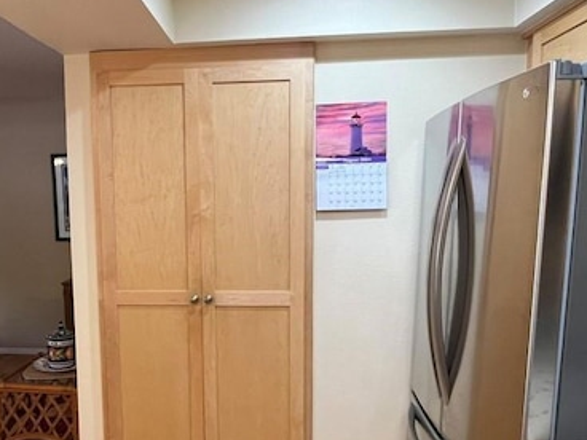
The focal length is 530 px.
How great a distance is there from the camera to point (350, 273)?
7.47 feet

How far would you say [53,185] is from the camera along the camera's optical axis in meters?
4.81

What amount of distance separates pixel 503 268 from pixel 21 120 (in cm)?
474

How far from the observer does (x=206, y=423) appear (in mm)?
2238

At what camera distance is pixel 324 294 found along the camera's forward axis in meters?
2.27

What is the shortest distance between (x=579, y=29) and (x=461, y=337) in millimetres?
1021

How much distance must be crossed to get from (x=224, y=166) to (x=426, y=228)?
83 centimetres

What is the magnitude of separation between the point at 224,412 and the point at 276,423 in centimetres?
23

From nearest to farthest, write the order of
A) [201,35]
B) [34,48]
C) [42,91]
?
[201,35] → [34,48] → [42,91]

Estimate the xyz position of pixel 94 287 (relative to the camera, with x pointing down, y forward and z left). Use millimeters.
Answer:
(296, 2213, 872)

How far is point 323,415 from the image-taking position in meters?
2.29

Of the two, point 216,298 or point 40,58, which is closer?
point 216,298

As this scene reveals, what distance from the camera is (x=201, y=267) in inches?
86.7

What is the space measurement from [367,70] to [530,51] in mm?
596

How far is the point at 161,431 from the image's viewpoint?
224cm

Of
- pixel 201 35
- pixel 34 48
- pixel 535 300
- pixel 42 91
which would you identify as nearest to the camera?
pixel 535 300

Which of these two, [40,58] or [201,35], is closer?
[201,35]

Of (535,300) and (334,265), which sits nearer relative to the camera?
(535,300)

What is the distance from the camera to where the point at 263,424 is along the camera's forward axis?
88.6 inches

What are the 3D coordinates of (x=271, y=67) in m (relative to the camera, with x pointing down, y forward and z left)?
(-0.61, 2.19, 0.10)

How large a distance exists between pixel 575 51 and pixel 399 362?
129 centimetres

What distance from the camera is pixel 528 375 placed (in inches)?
51.4

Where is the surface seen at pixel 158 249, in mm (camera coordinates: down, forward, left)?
(126, 2207, 580)
